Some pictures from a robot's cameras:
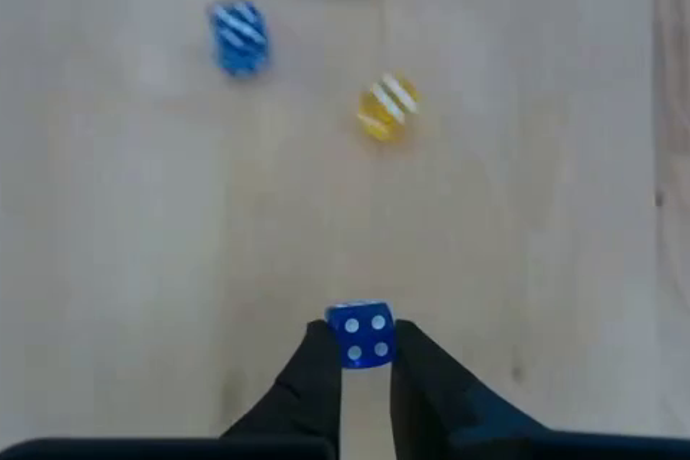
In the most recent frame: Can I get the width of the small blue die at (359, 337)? ~1.2 cm.
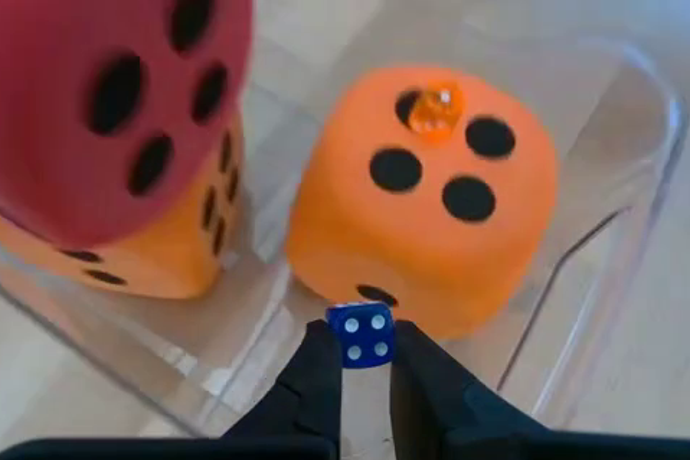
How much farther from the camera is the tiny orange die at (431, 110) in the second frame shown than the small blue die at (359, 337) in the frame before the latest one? 8.9 cm.
